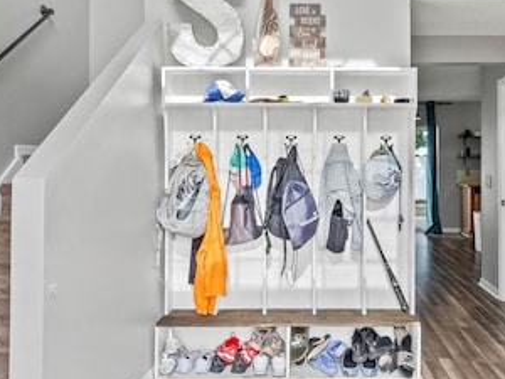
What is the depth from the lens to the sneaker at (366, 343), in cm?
320.5
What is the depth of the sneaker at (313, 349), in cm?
324.2
